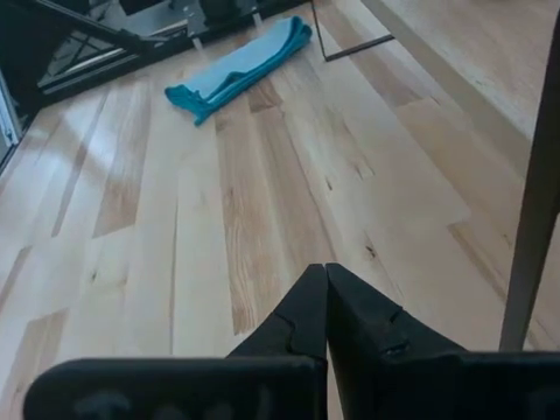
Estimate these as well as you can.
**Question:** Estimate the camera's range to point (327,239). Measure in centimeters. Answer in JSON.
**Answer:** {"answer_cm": 27.3}

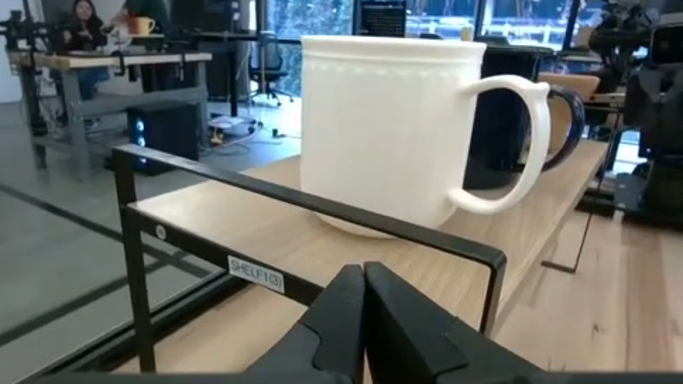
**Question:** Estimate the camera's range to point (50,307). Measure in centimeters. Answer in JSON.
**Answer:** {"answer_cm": 163.0}

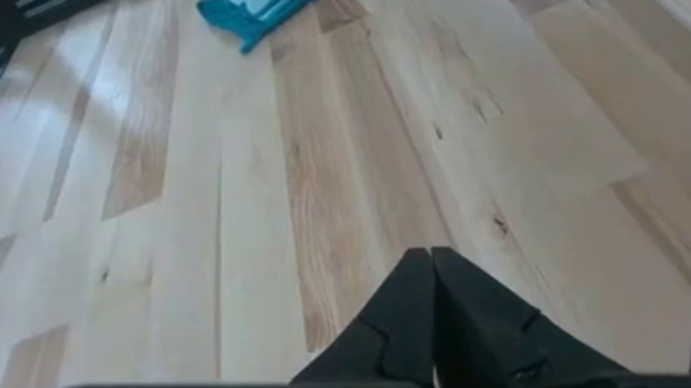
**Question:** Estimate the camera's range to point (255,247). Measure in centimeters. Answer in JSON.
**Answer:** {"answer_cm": 30.3}

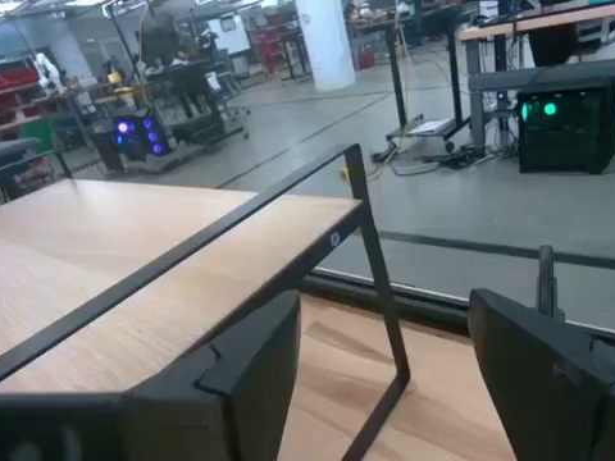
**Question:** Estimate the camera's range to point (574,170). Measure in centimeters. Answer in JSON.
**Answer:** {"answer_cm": 215.3}

